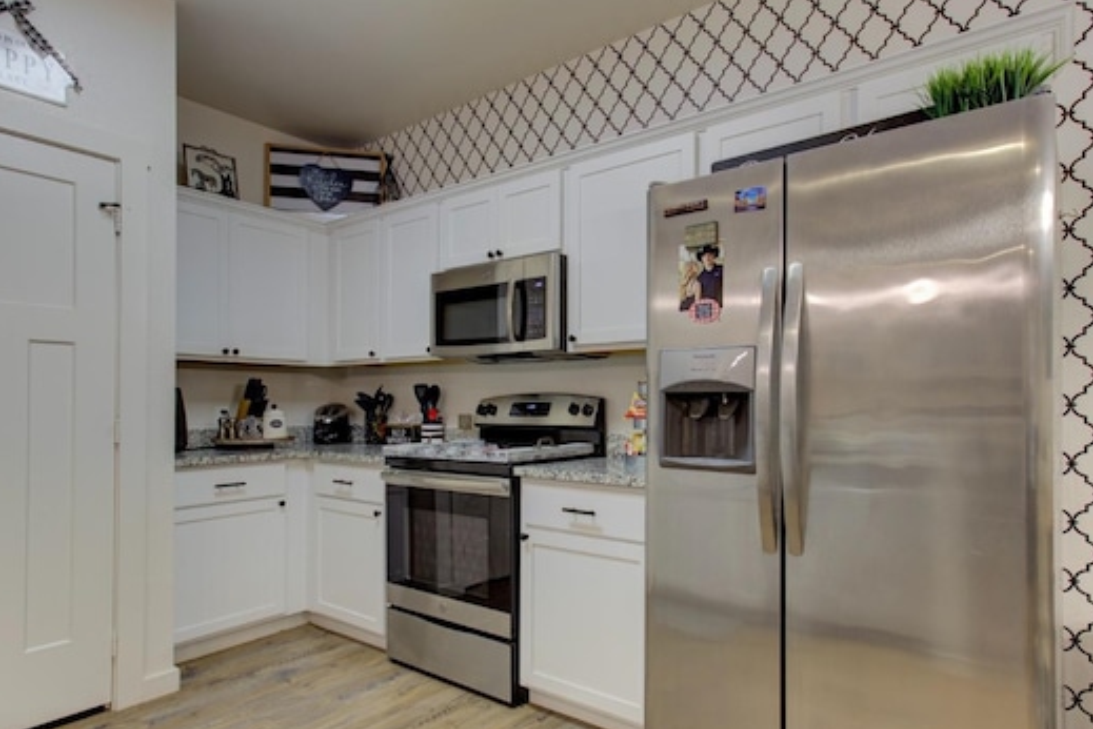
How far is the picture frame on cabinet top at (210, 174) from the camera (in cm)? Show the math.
Opposite edges: (182, 144), (238, 197)
True span ≈ 40.6 cm
Span in pixels = √((238 - 182)² + (197 - 144)²) = 77 px
Focal length ≈ 660 px
Depth = focal length × true span / span in pixels = 660 × 40.6 / 77 = 348.0 cm
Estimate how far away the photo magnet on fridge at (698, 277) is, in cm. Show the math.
Opposite edges: (705, 243), (700, 321)
True span ≈ 20.5 cm
Span in pixels = √((705 - 700)² + (321 - 243)²) = 78 px
Depth = focal length × true span / span in pixels = 660 × 20.5 / 78 = 173.5 cm
